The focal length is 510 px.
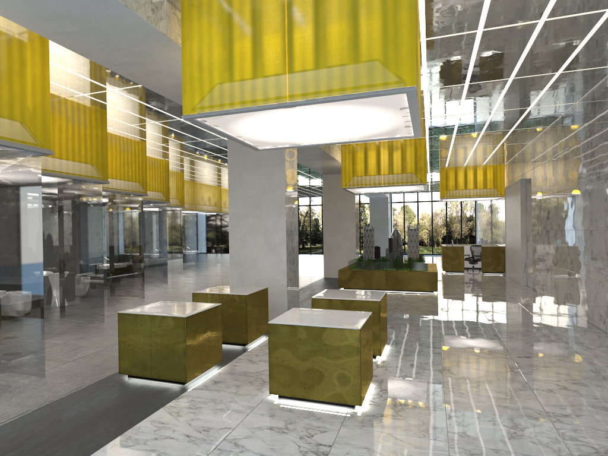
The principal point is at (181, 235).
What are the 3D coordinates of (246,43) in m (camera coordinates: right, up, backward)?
(0.90, 2.61, -6.87)

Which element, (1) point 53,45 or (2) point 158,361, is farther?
(1) point 53,45

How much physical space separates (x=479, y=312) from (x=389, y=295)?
4.02 m

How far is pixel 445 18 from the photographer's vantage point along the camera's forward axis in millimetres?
8208

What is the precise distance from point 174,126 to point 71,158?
4.72 metres

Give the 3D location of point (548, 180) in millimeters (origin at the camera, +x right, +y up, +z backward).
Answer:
(12626, 1904, -17374)

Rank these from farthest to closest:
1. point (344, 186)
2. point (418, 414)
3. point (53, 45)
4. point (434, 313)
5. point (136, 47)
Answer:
point (344, 186), point (434, 313), point (53, 45), point (136, 47), point (418, 414)

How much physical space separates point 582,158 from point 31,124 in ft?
46.5

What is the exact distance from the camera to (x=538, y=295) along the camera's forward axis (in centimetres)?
1832

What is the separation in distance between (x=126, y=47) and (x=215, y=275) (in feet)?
70.0

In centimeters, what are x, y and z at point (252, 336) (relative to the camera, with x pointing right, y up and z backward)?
(153, -217, -1093)

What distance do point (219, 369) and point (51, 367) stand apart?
3116 mm

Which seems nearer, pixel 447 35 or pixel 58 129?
pixel 447 35

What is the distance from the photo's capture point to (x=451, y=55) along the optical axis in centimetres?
999

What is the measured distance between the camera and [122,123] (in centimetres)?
1588

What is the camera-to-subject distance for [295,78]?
659 centimetres

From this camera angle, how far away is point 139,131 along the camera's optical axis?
17119 millimetres

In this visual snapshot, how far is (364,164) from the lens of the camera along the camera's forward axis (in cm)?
1996

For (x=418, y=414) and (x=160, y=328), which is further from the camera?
(x=160, y=328)

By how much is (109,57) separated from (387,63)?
4.36 m

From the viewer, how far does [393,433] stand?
617 centimetres

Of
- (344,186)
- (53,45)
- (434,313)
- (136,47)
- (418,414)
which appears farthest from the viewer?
(344,186)

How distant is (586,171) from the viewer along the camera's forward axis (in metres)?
13.1
